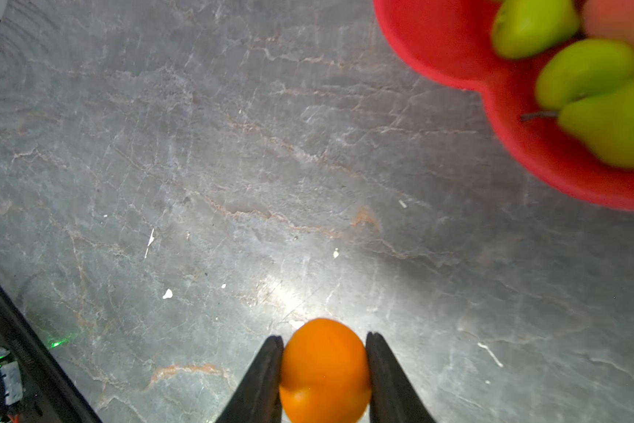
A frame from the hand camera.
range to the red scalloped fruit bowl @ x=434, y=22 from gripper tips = 0.149 m
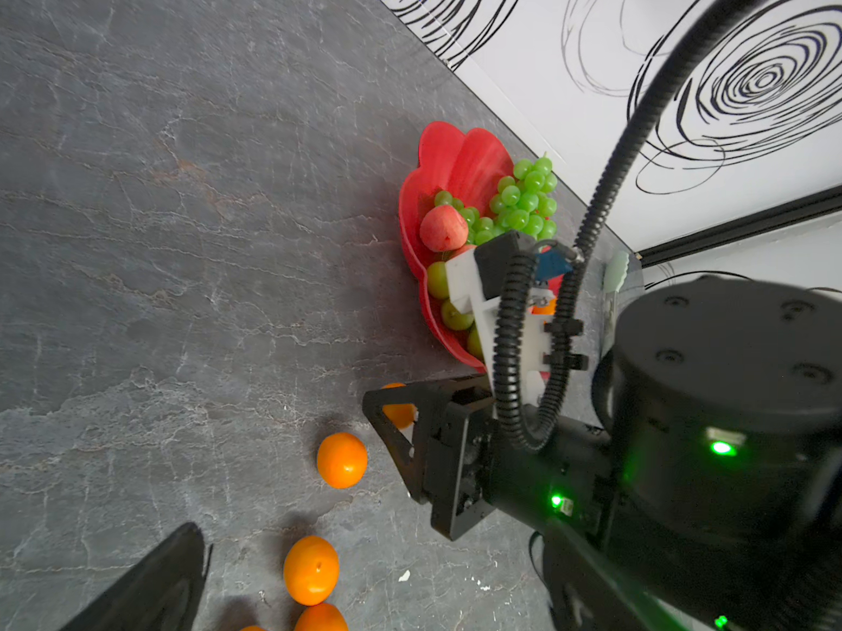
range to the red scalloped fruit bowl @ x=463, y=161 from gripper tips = 0.365 m
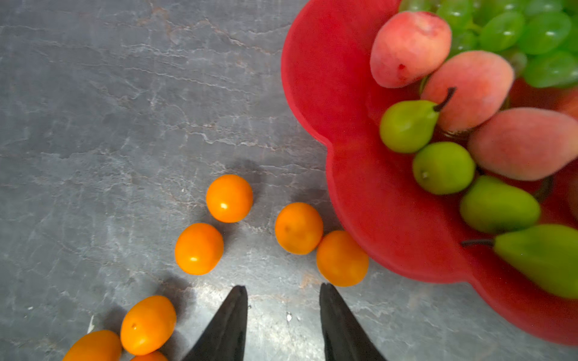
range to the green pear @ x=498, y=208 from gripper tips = 0.121 m
